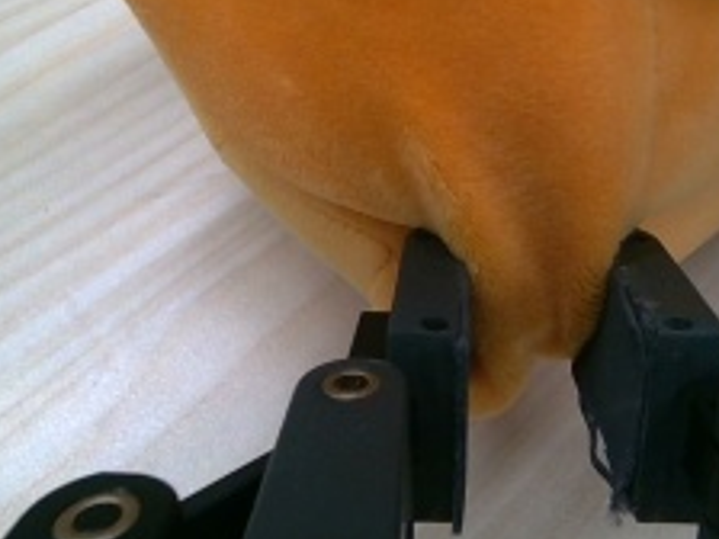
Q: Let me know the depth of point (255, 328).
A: 14.9 cm or so.
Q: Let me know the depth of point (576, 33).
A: 8.2 cm or so.
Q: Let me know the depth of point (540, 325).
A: 8.9 cm or so.
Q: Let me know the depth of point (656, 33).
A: 8.6 cm or so.
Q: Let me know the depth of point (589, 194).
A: 7.9 cm or so.
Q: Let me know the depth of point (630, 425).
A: 7.5 cm or so.
